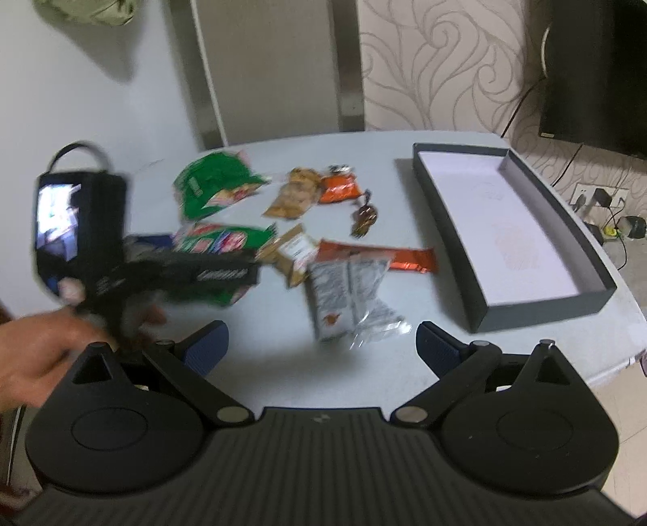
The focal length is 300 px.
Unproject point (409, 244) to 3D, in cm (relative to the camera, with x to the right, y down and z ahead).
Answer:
(9.5, -1.1, 32.1)

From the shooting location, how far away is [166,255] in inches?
7.44

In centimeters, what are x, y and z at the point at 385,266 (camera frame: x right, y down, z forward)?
(5.5, 1.0, 25.9)

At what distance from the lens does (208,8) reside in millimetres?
433

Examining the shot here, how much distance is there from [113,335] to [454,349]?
0.206 metres

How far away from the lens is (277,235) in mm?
354

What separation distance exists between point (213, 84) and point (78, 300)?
1.934 ft

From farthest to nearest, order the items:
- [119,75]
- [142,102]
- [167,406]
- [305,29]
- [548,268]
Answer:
[142,102], [119,75], [305,29], [548,268], [167,406]

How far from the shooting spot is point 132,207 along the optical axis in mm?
452

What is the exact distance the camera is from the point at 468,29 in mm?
479

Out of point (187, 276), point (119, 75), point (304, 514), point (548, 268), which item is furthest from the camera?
point (119, 75)

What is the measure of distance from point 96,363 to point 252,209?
1.136 ft

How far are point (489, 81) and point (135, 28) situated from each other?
2.857ft

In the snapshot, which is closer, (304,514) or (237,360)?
(304,514)

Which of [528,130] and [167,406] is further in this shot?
[528,130]

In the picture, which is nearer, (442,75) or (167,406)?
(167,406)

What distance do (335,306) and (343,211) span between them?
0.162m

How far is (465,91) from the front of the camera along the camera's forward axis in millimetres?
589

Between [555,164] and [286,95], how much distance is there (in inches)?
30.95

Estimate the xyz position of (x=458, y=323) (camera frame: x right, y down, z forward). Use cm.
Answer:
(12.0, 6.1, 24.4)

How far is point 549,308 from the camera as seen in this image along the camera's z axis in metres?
0.208

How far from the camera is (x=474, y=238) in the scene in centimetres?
31.5

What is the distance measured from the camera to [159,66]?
0.552 meters
